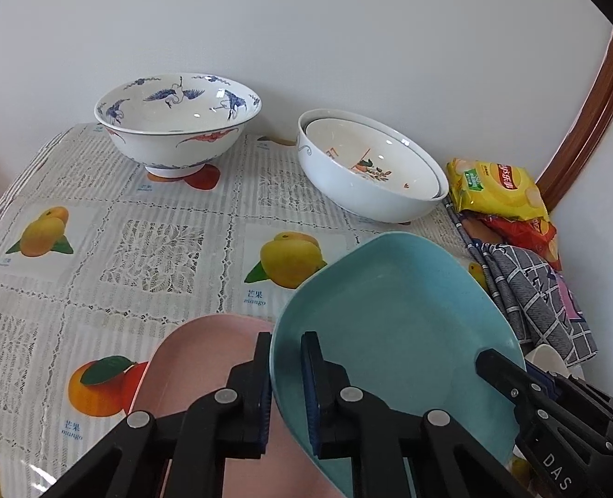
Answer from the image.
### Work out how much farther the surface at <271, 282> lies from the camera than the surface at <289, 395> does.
Around 12.9 cm

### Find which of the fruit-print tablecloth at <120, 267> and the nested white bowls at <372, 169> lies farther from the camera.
The nested white bowls

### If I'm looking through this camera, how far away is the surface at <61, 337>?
Around 14.2 cm

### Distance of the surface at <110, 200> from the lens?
Around 23.5 cm

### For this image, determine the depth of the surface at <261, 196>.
Around 30.2 cm

